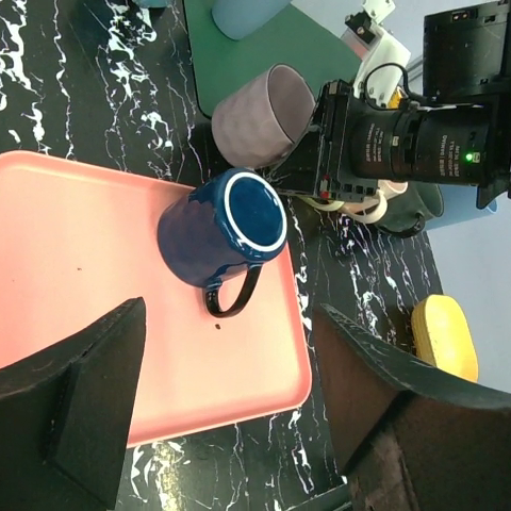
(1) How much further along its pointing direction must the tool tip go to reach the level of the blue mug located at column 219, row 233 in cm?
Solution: 14.0
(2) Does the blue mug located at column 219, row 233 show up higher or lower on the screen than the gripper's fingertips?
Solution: Higher
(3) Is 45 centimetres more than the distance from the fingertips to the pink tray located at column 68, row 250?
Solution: Yes
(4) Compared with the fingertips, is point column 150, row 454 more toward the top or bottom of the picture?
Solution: Bottom
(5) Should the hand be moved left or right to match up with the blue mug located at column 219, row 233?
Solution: left
